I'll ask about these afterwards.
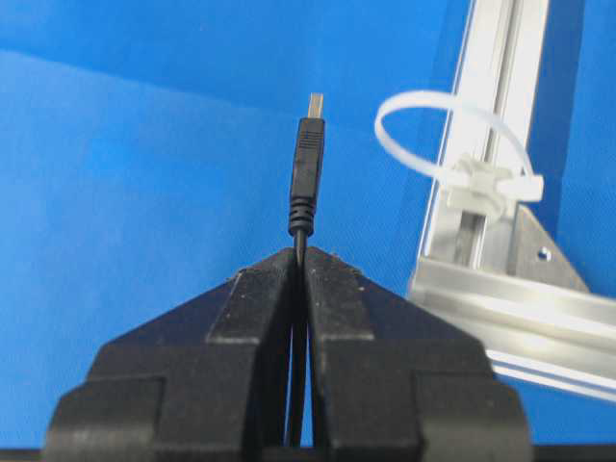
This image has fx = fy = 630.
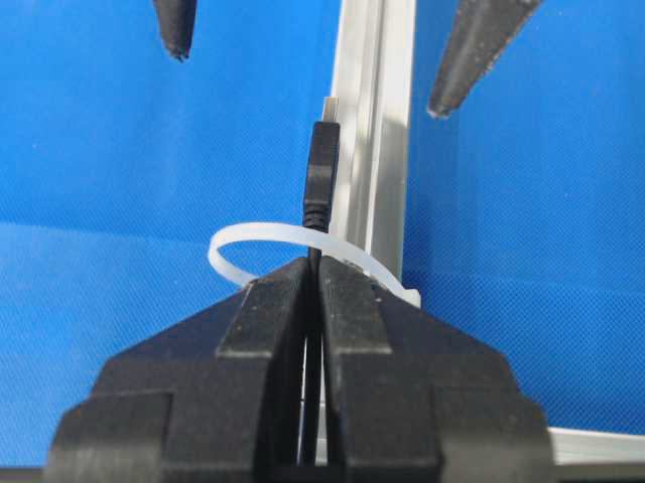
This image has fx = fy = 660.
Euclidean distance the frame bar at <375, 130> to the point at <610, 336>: 11 cm
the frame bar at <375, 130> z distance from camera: 24 cm
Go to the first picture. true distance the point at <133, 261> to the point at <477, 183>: 13 cm
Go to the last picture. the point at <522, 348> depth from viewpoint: 23 cm
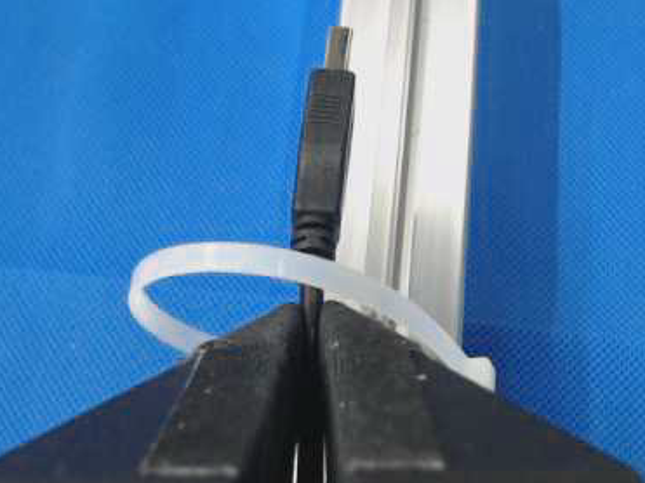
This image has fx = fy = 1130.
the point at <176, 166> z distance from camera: 26 cm
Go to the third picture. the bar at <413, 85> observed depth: 24 cm
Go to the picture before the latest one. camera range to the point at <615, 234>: 25 cm
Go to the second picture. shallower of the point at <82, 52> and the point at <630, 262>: The point at <630, 262>
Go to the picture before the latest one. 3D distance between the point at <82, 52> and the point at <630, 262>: 24 cm
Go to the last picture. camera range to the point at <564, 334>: 24 cm
